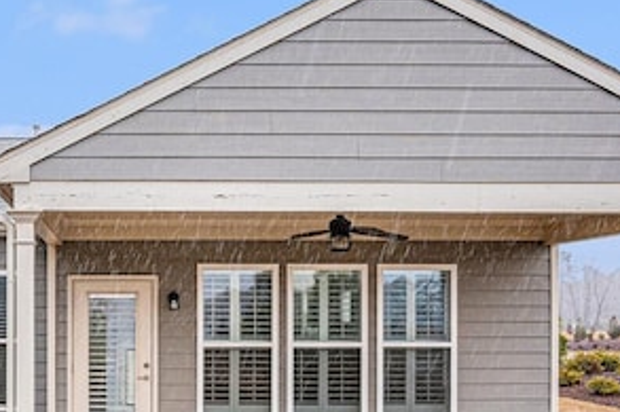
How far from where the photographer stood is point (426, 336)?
8.40 metres

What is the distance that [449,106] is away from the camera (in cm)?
586

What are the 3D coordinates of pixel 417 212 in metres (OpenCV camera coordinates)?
(0.75, 0.05, 5.80)

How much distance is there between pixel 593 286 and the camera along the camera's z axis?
67.3m

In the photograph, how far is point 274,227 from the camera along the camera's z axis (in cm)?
734

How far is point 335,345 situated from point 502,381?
70.4 inches

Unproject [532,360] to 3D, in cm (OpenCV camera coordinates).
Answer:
(226, 162, 859)

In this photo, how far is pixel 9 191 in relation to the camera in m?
5.57

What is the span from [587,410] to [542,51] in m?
9.38

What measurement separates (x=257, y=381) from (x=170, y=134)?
11.4 ft

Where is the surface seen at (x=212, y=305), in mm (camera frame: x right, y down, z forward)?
(-1008, 1026, 7967)

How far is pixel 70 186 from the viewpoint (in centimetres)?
520

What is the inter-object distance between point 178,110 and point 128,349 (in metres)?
3.37

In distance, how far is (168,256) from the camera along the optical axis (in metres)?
7.89

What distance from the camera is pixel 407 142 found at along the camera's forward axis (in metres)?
5.75

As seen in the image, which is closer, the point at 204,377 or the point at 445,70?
the point at 445,70

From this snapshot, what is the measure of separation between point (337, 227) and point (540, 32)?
2070 mm

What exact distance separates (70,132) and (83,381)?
138 inches

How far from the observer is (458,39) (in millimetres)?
5983

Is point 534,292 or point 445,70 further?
point 534,292

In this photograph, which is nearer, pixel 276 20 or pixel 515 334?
pixel 276 20
